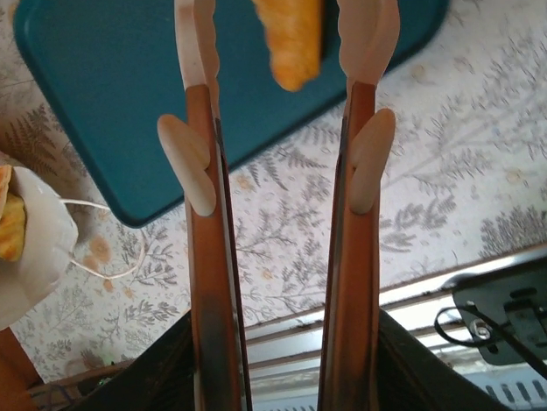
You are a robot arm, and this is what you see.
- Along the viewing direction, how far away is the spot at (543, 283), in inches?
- 9.1 in
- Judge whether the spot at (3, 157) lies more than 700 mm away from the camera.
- no
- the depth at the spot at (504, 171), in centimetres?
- 22.8 cm
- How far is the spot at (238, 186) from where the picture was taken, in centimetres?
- 32.5 cm
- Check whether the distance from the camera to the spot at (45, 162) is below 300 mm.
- no
